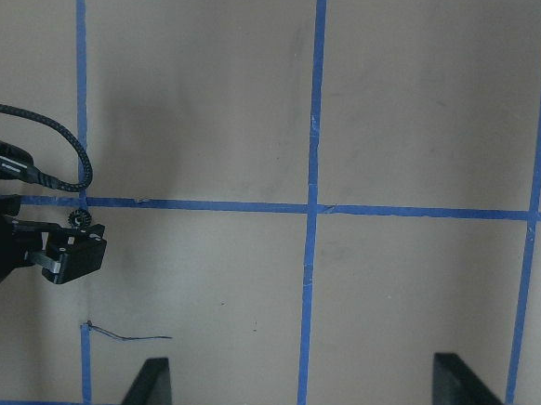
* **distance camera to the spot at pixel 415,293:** 47.6 cm.
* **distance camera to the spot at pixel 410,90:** 44.9 cm.
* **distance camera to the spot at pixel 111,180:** 45.9 cm.
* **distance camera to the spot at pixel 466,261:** 47.2 cm.
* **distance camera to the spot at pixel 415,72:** 44.7 cm.
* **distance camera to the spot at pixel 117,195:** 46.1 cm.
